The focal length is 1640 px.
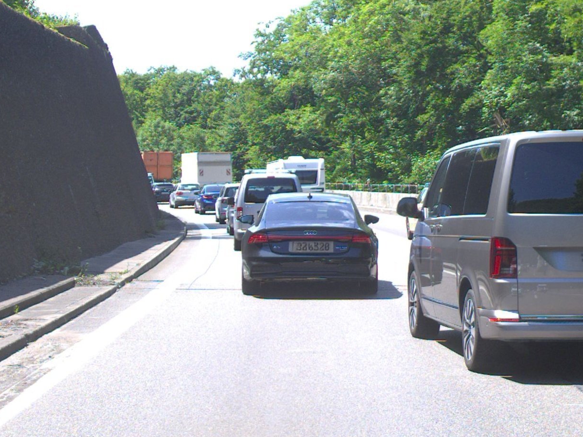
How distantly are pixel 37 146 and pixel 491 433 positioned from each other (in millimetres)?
16963

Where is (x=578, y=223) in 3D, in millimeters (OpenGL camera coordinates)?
(2097, -36, -11917)

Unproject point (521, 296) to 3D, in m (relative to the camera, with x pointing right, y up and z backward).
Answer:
(1.68, -0.57, -11.93)

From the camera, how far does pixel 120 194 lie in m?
36.5

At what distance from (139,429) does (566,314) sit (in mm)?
3493

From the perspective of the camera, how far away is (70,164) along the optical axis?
29.2 meters

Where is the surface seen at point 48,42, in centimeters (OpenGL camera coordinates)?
(-470, 339, -3175)

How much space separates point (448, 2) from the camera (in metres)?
78.6

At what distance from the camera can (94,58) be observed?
130 ft

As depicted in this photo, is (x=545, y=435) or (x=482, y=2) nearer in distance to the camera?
(x=545, y=435)

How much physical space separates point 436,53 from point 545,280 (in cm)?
6769

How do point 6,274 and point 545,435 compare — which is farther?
point 6,274

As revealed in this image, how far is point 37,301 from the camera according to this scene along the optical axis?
61.9 ft

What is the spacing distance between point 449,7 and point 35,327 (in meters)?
63.2

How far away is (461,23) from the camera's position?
77290 mm

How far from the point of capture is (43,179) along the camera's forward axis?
25604 mm

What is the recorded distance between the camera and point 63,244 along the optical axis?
83.2ft

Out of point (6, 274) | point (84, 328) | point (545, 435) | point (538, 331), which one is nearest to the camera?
point (545, 435)

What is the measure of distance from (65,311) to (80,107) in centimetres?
1570

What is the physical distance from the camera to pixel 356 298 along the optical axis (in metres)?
21.6

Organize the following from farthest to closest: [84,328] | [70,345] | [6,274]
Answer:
[6,274] → [84,328] → [70,345]

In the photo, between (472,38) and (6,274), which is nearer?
(6,274)

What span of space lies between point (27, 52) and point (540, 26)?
39838 mm
